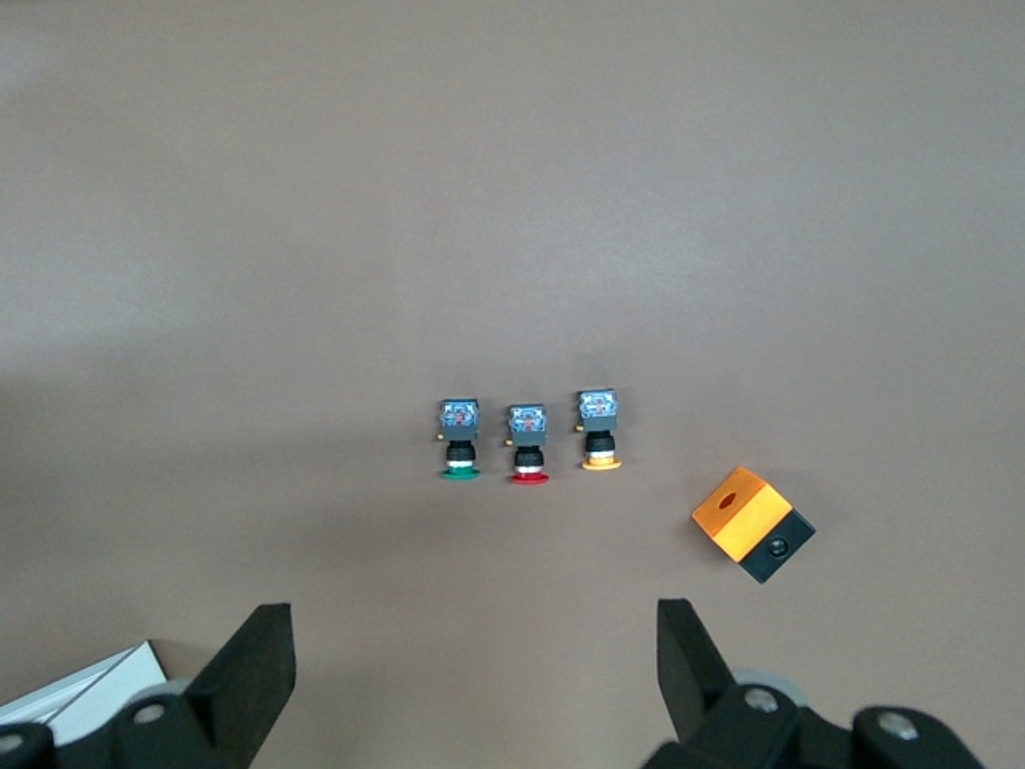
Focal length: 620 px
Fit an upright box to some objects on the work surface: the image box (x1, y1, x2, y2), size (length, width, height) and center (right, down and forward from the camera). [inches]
- orange and black box: [692, 466, 815, 583], [2.9, 2.8, 3.1], [8.9, 5.1, 23.6] in

